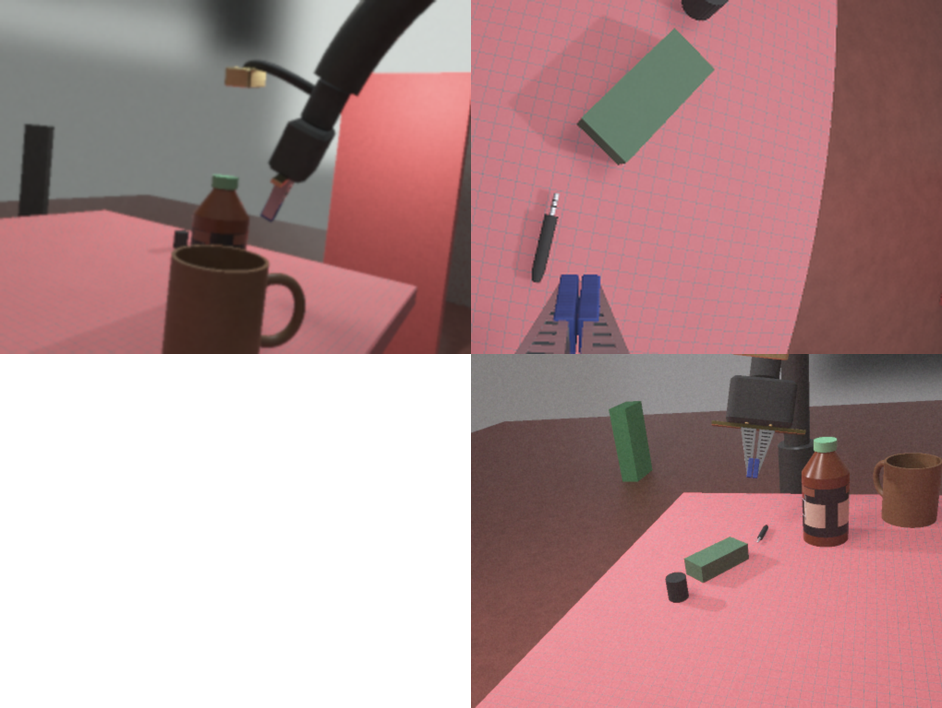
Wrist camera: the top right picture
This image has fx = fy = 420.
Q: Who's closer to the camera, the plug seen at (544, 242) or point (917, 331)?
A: plug seen at (544, 242)
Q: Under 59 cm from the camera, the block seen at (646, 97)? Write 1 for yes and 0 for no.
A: 1
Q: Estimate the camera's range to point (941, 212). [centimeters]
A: 144.4
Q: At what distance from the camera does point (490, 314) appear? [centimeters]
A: 22.1
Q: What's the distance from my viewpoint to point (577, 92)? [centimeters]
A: 24.7
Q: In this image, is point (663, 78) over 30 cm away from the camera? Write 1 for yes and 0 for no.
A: 0
